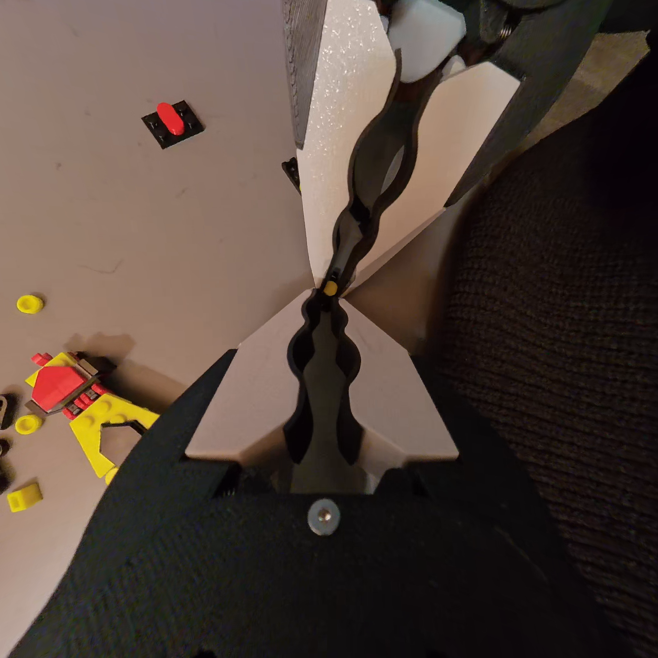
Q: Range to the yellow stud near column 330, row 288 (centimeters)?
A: 14.6 cm
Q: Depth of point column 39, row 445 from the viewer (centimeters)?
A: 11.9 cm
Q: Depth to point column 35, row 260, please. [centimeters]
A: 12.5 cm
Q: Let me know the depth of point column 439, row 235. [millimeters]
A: 174 mm
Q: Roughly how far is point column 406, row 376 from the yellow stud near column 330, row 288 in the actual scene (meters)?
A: 0.074 m
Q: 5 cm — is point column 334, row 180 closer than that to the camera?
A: no
